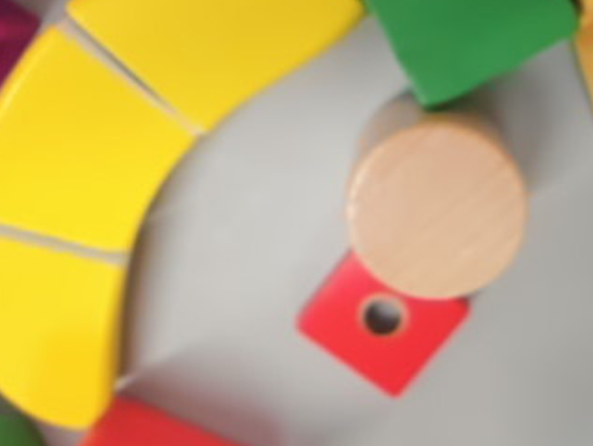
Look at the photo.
### Estimate how far the spot at pixel (333, 84) lies from the spot at pixel (285, 103) in the physical scene. Give it in inches. Reply in plain English.
Close to 0.5in.

### Tell me if the spot at pixel (287, 268) is beyond 18in from the camera. (yes/no)
no

### What's the as-the-crow-flies distance from the spot at pixel (534, 445) to the spot at pixel (155, 372) in inches? Reply in plain English.
I get 4.4in.

### i need the depth for the spot at pixel (534, 445)
Give it in inches. Reply in plain English.
Maybe 10.6in.

### Guess how far the spot at pixel (285, 103) is from the lens. Give it in inches. Reply in plain English.
The spot at pixel (285, 103) sits about 9.8in away.

### need distance the spot at pixel (287, 268) to the spot at pixel (168, 132)
Give it in inches. Reply in plain English.
It's about 2.2in.

### camera to the spot at pixel (65, 186) distance pls
Give it in inches. Reply in plain English.
Close to 9.2in.

### how far away is the spot at pixel (333, 84) from the camera in this shot
Give it in inches. Reply in plain English.
Around 9.7in.

